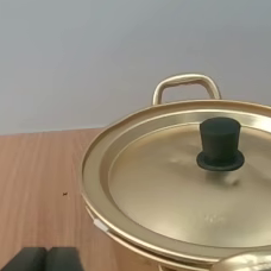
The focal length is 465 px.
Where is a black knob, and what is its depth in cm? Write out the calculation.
Position in the image: (222, 143)
Edges: (220, 116), (220, 171)
Size in the image = 171 − 116 = 55 px
Physical size ≈ 3.2 cm
Depth = focal length × physical size ÷ size in the image = 465 × 3.2 ÷ 55 = 27.1 cm
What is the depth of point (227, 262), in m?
0.197
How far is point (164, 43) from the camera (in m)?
0.443
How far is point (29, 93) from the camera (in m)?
0.473
